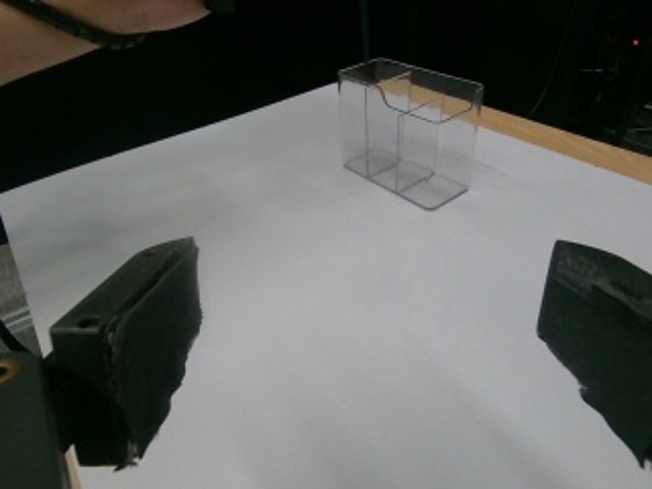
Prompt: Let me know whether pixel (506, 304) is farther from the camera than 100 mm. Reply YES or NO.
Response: YES

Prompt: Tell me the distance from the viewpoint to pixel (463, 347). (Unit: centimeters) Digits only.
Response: 28.3

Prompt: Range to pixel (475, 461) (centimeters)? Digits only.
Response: 22.6

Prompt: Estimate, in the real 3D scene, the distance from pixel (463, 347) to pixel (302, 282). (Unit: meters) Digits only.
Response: 0.127

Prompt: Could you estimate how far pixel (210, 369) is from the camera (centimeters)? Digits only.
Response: 28.3

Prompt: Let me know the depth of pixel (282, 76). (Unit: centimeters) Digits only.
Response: 127.3

